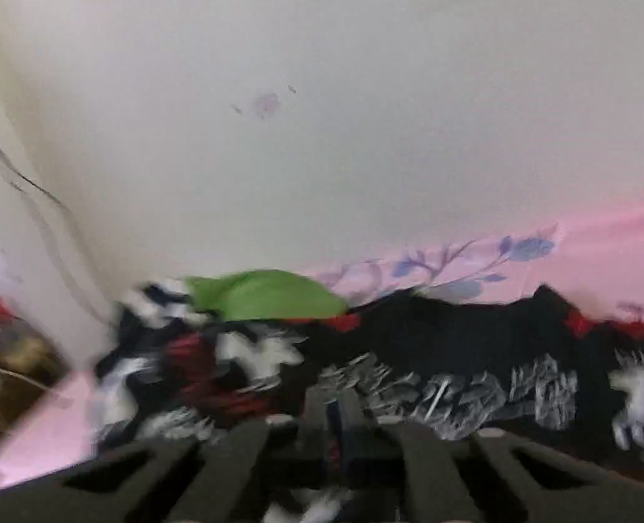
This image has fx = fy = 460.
(1) How do the surface at (292, 152) and the surface at (159, 385) compare, which is closer to the camera?
Solution: the surface at (159, 385)
(2) The surface at (573, 302): more than 8 inches from the lens or not? (Y/N)
Solution: Y
(3) The surface at (624, 343) is how far from the camera?
Solution: 8.8 inches
(4) Do you think the surface at (534, 89) or the surface at (388, 126) is closer to the camera?
Solution: the surface at (534, 89)
